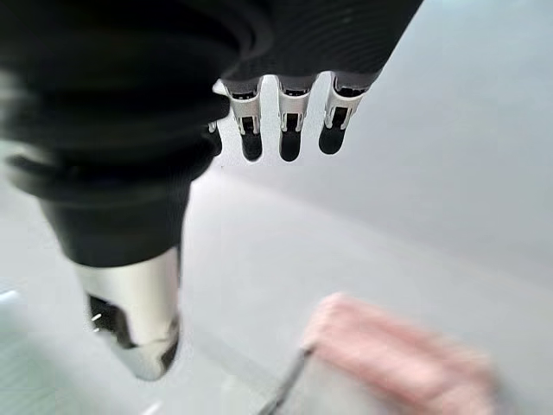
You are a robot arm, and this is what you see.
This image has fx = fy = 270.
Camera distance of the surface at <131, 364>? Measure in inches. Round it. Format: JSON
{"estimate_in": 7}

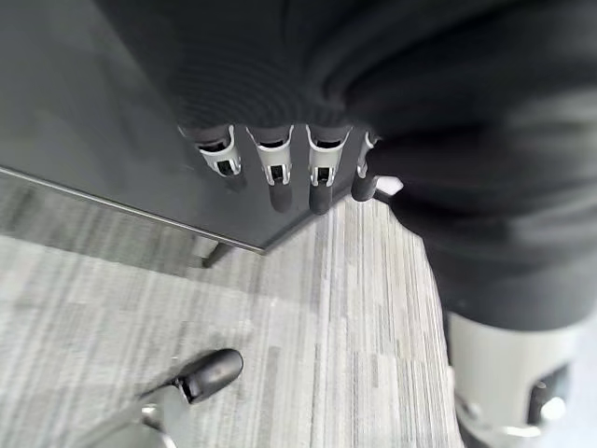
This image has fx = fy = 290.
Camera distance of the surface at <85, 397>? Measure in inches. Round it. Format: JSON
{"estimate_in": 18}

